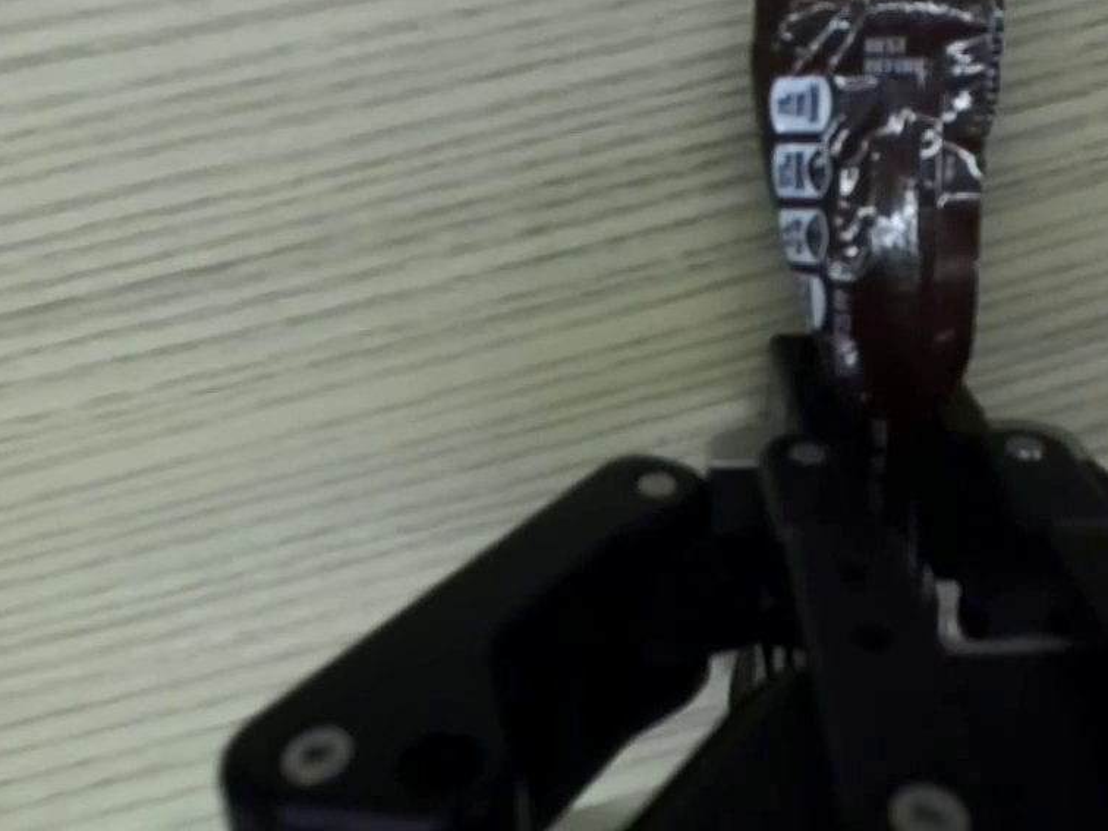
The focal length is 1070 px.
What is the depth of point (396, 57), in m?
0.162
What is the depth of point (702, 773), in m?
0.084
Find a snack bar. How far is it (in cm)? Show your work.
Position in the image: (887, 163)
Opposite edges: (763, 142), (984, 174)
Size in the image = √((984 − 763)² + (174 − 142)²) = 223 px
Physical size ≈ 2.9 cm
Depth = focal length × physical size / size in the image = 1070 × 2.9 / 223 = 13.9 cm
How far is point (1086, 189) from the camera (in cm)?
17.4
